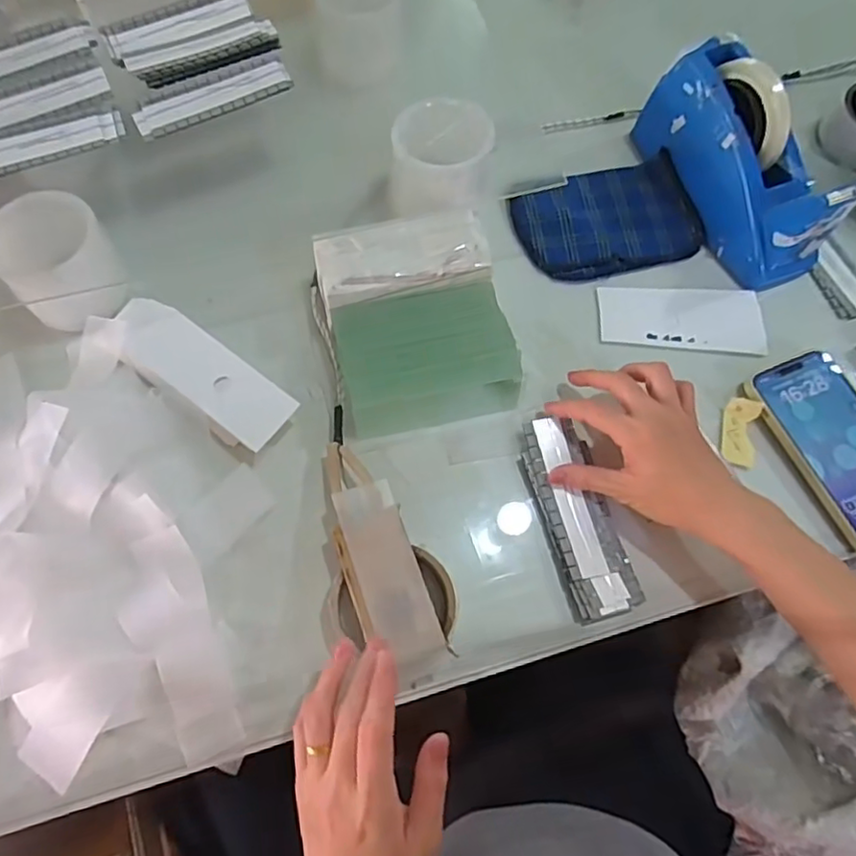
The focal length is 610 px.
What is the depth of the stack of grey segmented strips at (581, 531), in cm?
47.3
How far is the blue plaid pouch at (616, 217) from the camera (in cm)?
58.5
